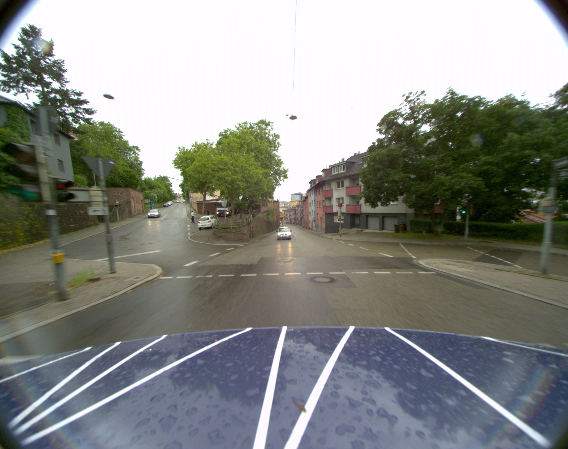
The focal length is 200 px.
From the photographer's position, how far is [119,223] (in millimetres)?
28747

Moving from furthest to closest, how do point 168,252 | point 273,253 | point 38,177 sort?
point 168,252 → point 273,253 → point 38,177

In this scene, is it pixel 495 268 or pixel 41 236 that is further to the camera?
pixel 495 268

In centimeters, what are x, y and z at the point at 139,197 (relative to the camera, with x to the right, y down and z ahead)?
(-3372, -681, 4603)

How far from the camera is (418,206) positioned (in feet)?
52.9

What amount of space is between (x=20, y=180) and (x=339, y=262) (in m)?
9.50

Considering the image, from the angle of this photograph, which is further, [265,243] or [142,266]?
[265,243]

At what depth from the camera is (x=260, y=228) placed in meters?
37.0

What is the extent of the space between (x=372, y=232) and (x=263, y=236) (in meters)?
17.7

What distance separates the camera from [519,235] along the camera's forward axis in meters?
14.7

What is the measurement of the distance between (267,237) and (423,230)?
21.1 meters

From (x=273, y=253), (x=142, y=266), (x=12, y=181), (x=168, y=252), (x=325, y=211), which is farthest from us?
(x=325, y=211)

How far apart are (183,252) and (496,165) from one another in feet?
67.2

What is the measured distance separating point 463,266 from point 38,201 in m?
14.1

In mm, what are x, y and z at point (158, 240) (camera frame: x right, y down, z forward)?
(-11295, 1218, 17843)

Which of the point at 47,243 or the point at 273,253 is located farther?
the point at 273,253

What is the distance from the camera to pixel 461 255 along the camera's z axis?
12077 millimetres

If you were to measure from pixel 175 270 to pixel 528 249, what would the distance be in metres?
21.3

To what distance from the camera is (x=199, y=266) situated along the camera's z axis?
8781 millimetres

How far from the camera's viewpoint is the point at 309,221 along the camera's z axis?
69338 mm

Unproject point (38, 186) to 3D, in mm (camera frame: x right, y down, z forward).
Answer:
(-4831, -779, 3900)

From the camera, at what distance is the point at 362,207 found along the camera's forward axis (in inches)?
1121

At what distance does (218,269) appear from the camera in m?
8.02
